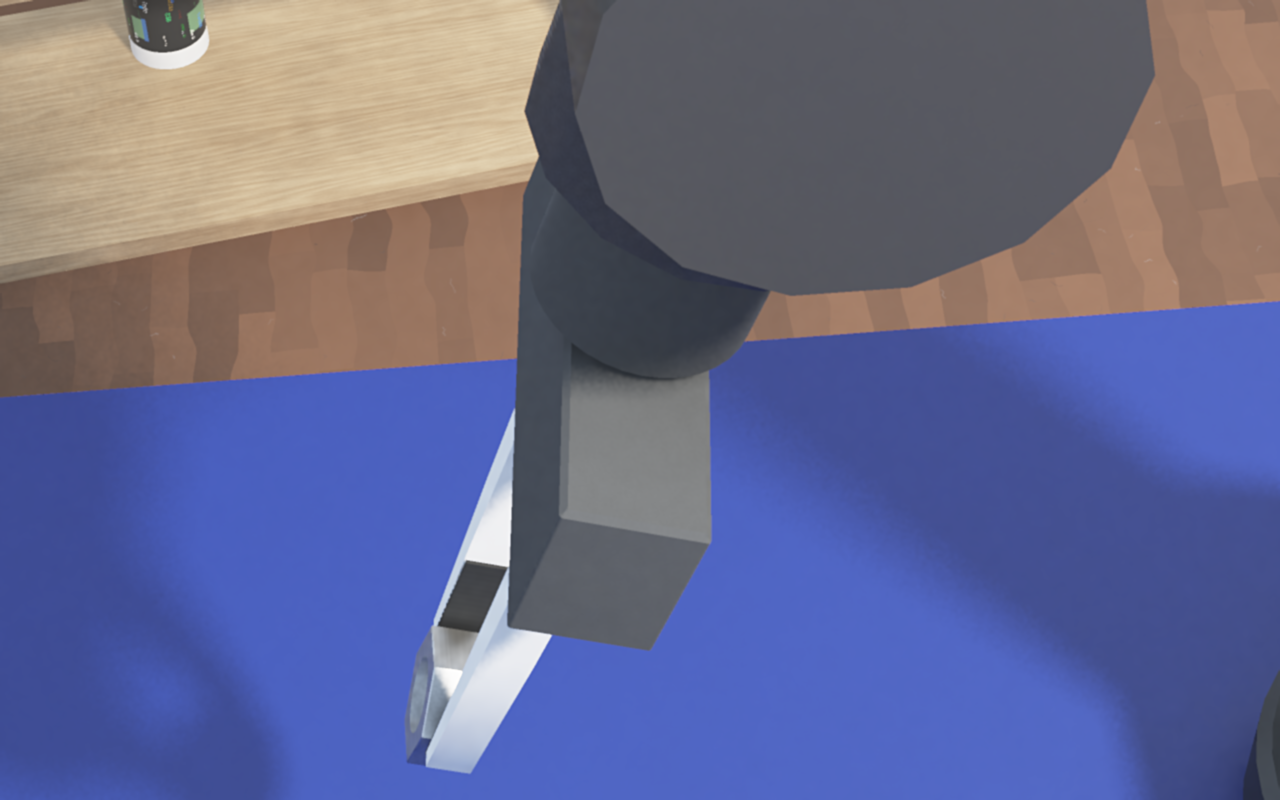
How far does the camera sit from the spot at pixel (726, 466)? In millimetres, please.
961 mm
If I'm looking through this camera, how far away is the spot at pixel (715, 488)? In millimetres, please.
955 mm
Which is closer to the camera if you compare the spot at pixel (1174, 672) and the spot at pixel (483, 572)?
The spot at pixel (483, 572)
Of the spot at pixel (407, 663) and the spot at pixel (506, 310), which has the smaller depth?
The spot at pixel (407, 663)
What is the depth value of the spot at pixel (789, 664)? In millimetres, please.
907 mm
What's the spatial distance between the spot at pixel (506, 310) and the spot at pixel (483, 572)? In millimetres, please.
1120 mm
